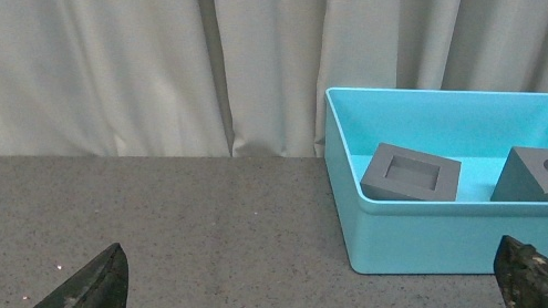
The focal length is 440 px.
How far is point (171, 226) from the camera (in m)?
0.503
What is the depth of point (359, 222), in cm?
40.4
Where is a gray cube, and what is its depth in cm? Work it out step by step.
Pixel: (407, 174)
Edge pixels: (368, 169), (456, 186)
Apparent size = √((456 − 368)² + (186 − 169)²) = 90 px
True size ≈ 8.7 cm
Distance from the camera = focal length × true size ÷ apparent size = 440 × 8.7 ÷ 90 = 42.5 cm
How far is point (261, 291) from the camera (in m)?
0.427
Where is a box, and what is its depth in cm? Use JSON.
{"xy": [358, 116], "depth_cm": 59.9}
